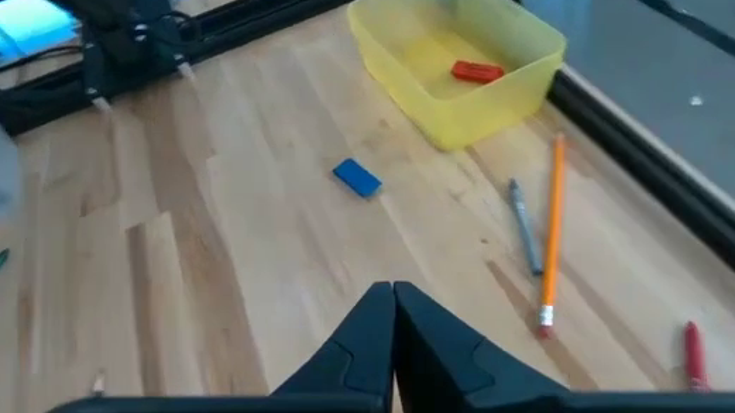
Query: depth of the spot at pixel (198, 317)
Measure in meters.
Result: 0.352 m
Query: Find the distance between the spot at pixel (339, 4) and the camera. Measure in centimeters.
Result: 59.7 cm
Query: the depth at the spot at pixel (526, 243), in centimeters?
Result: 34.8 cm
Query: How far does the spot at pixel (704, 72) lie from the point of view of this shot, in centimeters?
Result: 163.9 cm
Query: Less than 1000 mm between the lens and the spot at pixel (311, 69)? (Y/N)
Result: Y
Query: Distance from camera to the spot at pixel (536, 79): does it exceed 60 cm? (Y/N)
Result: N
